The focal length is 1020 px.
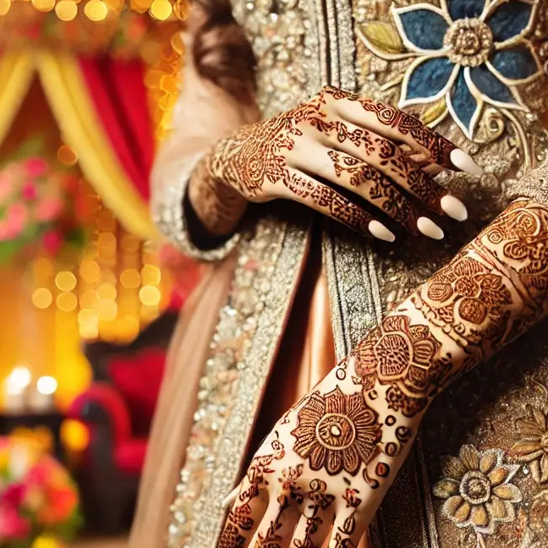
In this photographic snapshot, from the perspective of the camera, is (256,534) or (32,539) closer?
(256,534)

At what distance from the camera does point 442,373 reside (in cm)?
63

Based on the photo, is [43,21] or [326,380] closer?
[326,380]

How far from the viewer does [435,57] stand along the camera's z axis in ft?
2.61

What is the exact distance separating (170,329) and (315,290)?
4846 millimetres

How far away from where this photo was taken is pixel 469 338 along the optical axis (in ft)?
2.06

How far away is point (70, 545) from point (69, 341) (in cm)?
217

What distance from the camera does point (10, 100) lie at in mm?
5999

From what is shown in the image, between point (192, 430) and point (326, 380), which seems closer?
point (326, 380)

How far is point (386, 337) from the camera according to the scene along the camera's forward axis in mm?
641

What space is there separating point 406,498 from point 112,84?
227 inches

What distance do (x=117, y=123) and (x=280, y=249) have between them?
5400mm

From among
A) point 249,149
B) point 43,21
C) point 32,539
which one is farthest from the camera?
point 43,21

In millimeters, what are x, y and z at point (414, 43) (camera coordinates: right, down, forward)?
(112, -183, 801)

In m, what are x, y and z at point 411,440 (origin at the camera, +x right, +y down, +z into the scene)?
(0.08, 0.10, 0.63)

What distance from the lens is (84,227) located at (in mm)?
5366

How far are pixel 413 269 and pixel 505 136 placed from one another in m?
0.13

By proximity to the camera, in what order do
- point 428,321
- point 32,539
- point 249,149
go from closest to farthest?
point 428,321, point 249,149, point 32,539

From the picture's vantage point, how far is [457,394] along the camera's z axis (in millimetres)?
710

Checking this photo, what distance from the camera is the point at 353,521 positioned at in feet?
2.05

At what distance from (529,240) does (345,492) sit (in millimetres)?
194

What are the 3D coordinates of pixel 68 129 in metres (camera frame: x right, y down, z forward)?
(-1.23, -0.86, 6.08)

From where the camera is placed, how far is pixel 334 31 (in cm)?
83
